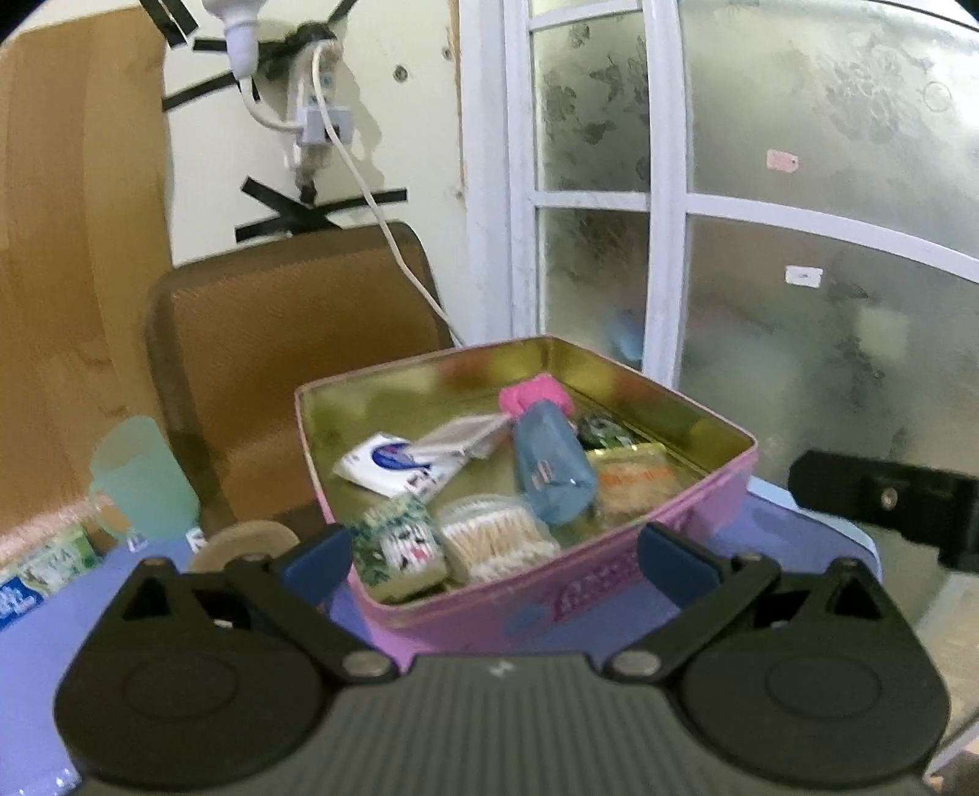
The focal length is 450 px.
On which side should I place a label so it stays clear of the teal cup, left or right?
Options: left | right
right
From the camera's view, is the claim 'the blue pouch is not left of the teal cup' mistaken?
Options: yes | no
no
